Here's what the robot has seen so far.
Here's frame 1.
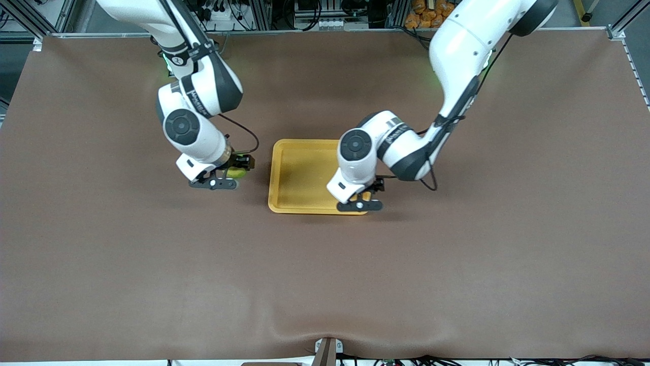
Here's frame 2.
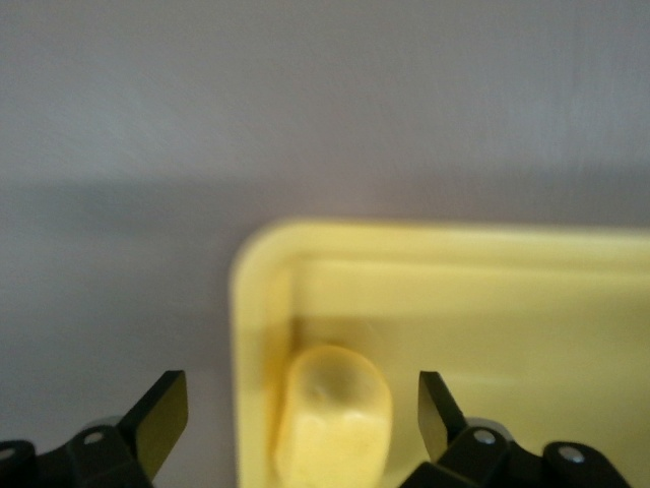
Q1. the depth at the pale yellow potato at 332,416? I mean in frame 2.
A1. 20.0 centimetres

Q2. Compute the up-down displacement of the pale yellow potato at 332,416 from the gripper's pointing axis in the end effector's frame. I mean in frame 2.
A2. 2.6 centimetres down

